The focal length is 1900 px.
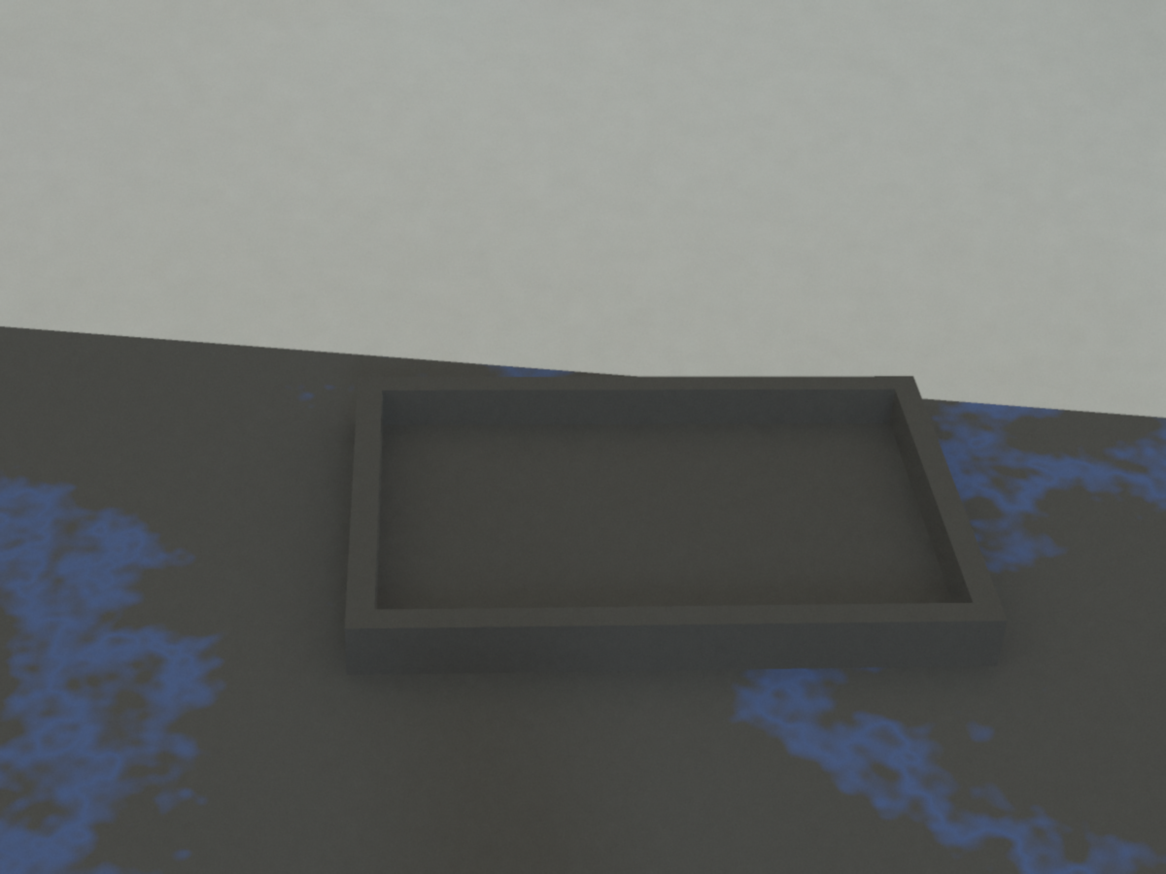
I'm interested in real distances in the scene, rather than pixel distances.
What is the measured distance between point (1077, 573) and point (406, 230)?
2.13 metres

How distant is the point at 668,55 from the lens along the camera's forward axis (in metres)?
3.14

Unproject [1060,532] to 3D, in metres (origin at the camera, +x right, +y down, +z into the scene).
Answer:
(0.140, 0.028, 0.557)

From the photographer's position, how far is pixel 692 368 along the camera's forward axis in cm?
235.6

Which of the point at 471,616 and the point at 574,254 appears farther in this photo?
the point at 574,254

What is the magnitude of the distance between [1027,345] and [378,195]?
92.6 cm

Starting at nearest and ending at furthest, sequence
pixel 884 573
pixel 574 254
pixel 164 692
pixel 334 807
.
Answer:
pixel 334 807 → pixel 164 692 → pixel 884 573 → pixel 574 254

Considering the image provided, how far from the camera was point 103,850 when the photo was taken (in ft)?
1.45

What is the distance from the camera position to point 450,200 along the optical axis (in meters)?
2.69

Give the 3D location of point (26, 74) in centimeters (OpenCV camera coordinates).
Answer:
(-87.1, -56.8, 297.5)

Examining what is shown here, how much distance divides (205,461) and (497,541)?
9.6cm

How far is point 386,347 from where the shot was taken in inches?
93.17

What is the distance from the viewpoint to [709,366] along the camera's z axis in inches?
92.97

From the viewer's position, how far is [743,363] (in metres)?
2.37

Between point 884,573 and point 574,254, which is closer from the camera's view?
point 884,573

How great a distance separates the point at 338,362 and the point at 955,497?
0.20m

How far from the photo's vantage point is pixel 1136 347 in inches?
96.16

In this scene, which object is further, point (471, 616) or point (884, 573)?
point (884, 573)

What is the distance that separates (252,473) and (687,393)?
0.13 m

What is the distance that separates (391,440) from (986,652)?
18.9 cm

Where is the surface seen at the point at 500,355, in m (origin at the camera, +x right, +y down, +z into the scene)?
(-0.102, -0.101, 2.361)

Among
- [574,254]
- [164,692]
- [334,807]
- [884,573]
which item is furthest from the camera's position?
[574,254]

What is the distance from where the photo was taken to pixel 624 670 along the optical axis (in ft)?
1.64
